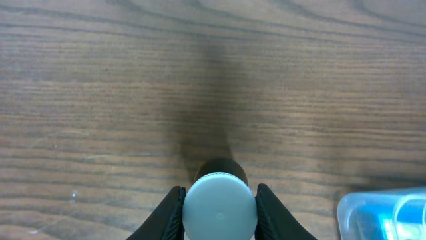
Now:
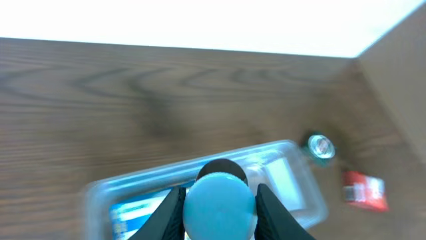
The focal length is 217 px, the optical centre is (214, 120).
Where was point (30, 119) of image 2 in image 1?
[223, 47]
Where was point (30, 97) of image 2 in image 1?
[219, 14]
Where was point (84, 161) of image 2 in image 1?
[299, 120]
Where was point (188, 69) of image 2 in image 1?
out of view
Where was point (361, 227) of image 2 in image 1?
out of view
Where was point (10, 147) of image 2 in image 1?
[203, 85]
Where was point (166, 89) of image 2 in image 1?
[411, 12]
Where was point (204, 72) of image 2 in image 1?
out of view
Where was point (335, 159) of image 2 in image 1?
out of view
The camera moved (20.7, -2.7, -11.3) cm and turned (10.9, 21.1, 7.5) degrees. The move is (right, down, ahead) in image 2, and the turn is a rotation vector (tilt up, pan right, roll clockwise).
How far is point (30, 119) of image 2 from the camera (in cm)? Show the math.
In image 1: (223, 47)
Lens distortion: small
Without the rotation = (223, 47) rotated by (-10.9, -21.1, -7.5) degrees = (135, 93)
Disparity in x = 135 - 30 = 105 px
Pixels from centre = 135 - 214 = -79 px
Depth = (focal length * move right - pixels from centre * move ahead) / disparity = (217 * 20.7 - (-79) * (-11.3)) / 105 = (4491.9 - 892.7) / 105 = 3599.2 / 105 = 34.3 cm
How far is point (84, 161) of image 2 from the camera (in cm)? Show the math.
In image 1: (299, 120)
Lens distortion: small
Without the rotation = (299, 120) rotated by (-10.9, -21.1, -7.5) degrees = (218, 155)
Disparity in x = 218 - 84 = 134 px
Pixels from centre = 218 - 214 = 4 px
Depth = (focal length * move right - pixels from centre * move ahead) / disparity = (217 * 20.7 - 4 * (-11.3)) / 134 = (4491.9 - (-45.2)) / 134 = 4537.1 / 134 = 33.9 cm
